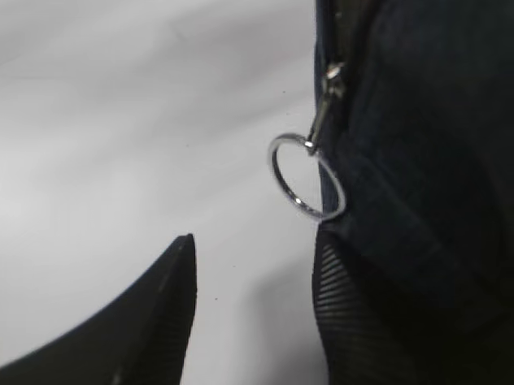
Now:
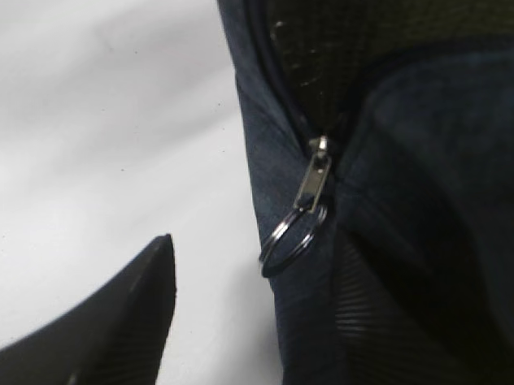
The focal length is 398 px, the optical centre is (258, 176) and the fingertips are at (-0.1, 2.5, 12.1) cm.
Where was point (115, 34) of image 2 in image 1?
[188, 29]
